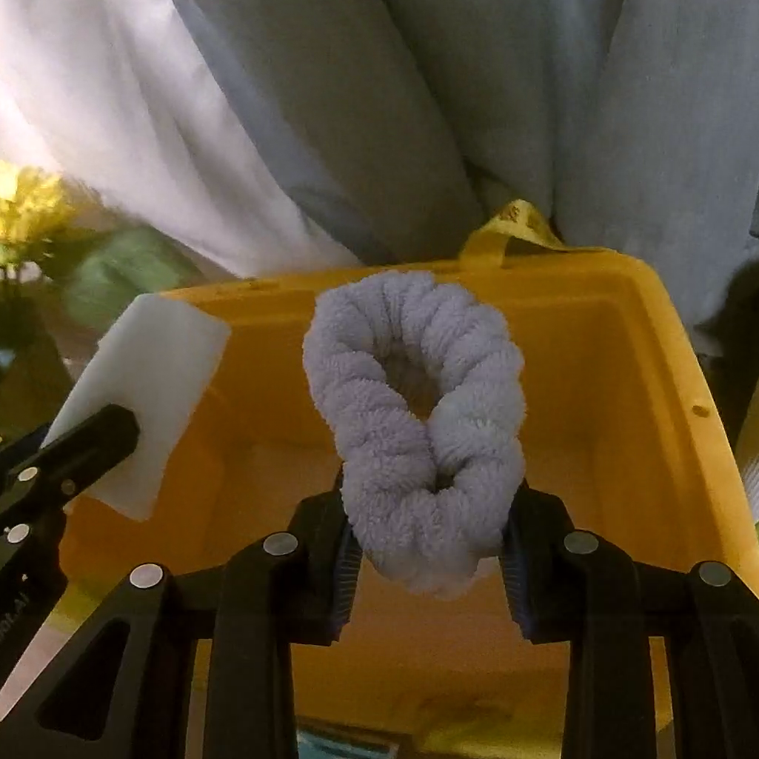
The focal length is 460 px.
Q1. Drag the orange bin at (643, 420) horizontally toward the nearest side edge of the frame. Which of its sides is at the front, left or right?
A1. right

Q2. If you were moving the cloth at (155, 390) instead, would you move it right or left, as the camera sees it, to put it dead centre?
A2. right

